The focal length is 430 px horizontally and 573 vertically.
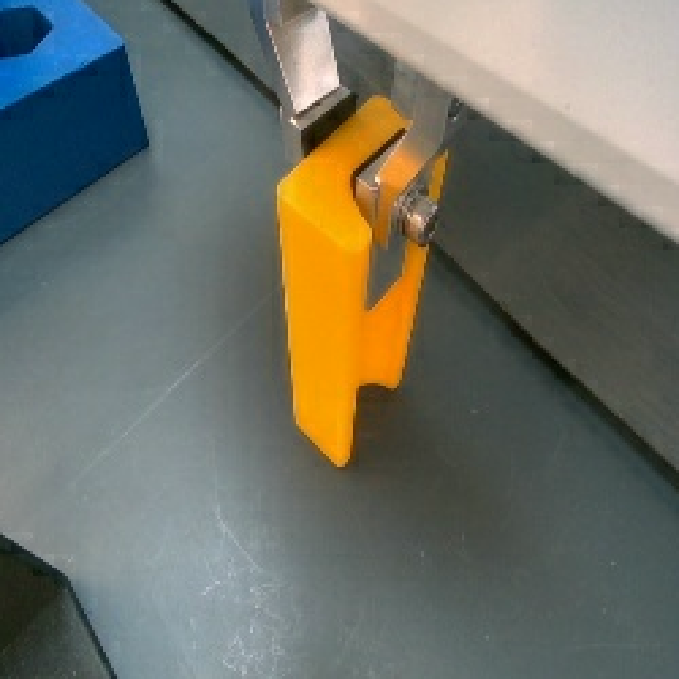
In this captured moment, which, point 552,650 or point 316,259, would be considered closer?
point 316,259

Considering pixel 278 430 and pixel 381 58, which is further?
pixel 381 58

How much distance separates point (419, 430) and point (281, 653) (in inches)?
3.58

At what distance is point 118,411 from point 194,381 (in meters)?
0.034

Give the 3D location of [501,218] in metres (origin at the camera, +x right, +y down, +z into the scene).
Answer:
(0.083, -0.047, 0.220)

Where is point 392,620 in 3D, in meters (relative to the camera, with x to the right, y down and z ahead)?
(0.020, 0.081, 0.163)

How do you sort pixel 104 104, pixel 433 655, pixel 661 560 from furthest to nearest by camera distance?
pixel 104 104
pixel 661 560
pixel 433 655

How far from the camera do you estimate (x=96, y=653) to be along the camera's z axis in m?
0.144

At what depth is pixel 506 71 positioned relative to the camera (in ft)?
0.224

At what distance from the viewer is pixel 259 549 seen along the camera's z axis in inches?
6.67

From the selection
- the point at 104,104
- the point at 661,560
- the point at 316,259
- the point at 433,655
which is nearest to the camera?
the point at 316,259

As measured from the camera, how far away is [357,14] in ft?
0.270

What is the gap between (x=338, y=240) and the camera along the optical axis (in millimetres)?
113

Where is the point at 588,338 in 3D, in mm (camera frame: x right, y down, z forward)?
(119, 0, 204)

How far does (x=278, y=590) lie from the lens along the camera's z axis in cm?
16.3

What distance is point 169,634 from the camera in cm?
15.4

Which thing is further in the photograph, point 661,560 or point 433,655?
point 661,560

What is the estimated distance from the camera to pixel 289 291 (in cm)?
14.1

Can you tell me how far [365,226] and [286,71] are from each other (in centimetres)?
4.0

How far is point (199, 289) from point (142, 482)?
3.13 inches

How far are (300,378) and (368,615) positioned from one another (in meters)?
0.073

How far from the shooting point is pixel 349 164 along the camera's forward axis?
0.125 meters
